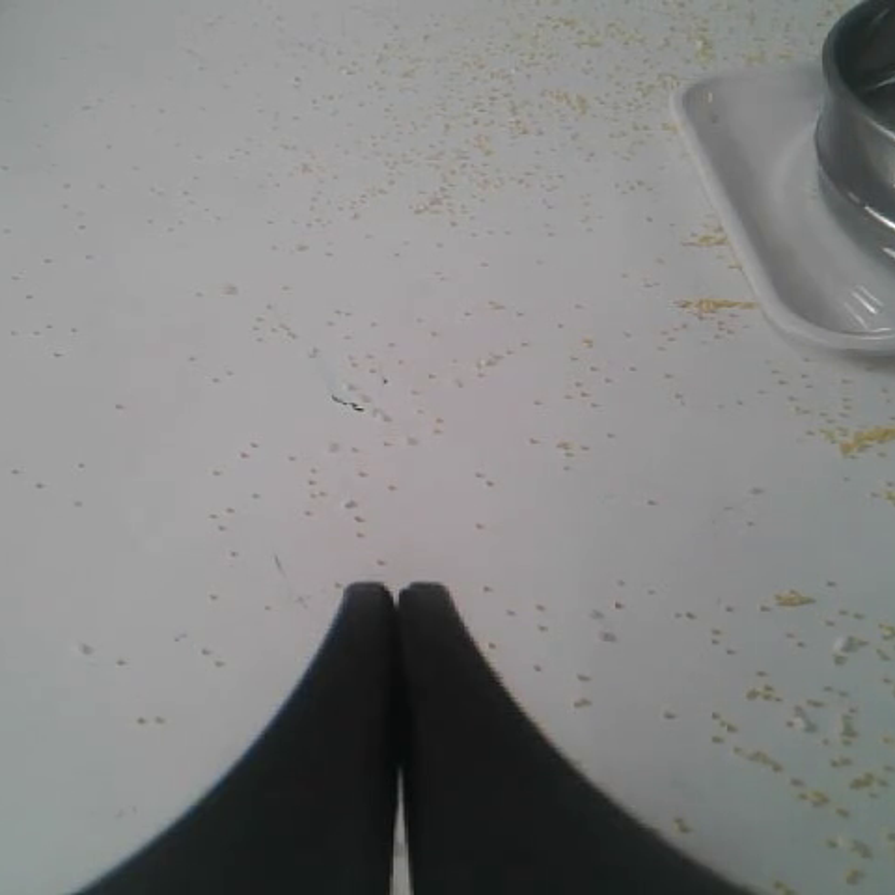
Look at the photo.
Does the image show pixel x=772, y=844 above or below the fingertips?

below

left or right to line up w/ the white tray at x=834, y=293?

right

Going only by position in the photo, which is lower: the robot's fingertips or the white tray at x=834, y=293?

the robot's fingertips

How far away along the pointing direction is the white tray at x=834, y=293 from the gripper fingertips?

roughly 22.8 centimeters

